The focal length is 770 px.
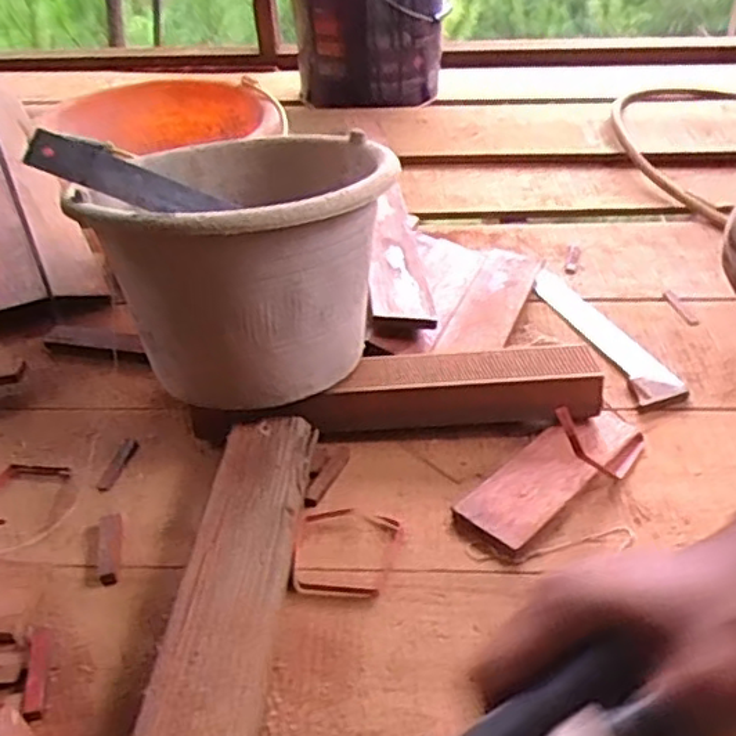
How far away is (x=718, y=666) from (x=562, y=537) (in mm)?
394

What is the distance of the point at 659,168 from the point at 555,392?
0.658 m

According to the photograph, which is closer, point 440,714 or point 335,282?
point 440,714

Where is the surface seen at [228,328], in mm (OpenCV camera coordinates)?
(-110, -31, 608)

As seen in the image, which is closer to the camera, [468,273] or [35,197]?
[468,273]

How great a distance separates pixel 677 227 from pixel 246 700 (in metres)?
0.864

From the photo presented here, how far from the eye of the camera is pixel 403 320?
30.57 inches

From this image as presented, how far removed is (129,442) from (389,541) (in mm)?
274

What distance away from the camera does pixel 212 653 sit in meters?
0.503

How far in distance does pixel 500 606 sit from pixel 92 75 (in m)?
1.565

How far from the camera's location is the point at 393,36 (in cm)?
136.7

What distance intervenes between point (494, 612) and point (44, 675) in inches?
12.71

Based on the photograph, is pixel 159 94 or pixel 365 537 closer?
pixel 365 537

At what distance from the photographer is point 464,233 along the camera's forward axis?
105.8 centimetres

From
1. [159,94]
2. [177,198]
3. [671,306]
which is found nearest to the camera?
[177,198]

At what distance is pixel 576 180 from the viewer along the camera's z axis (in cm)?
117.1

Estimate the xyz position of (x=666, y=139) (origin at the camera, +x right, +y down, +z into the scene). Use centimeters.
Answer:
(48.5, -37.3, 125.0)

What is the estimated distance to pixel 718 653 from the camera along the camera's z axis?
0.771ft

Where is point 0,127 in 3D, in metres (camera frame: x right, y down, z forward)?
(-0.649, -0.424, 1.356)

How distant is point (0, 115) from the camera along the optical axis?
4.505 feet

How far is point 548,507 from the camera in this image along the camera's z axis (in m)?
0.634

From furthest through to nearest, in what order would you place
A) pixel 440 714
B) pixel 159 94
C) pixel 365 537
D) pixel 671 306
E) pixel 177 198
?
pixel 159 94, pixel 671 306, pixel 177 198, pixel 365 537, pixel 440 714

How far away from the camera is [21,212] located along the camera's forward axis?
108.9 cm
